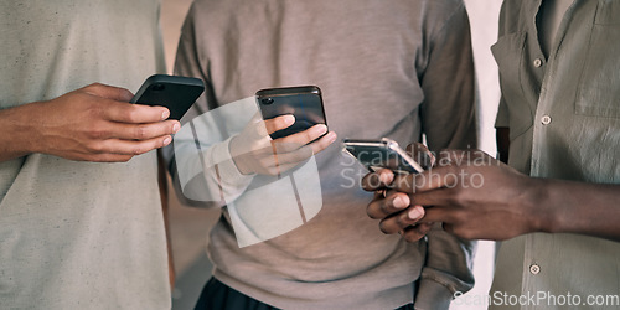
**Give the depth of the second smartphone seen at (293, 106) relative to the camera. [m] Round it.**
0.93 m.

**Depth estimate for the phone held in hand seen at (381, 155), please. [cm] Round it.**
89 cm or so.

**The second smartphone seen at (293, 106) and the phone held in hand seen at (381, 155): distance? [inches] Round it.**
I get 5 in.

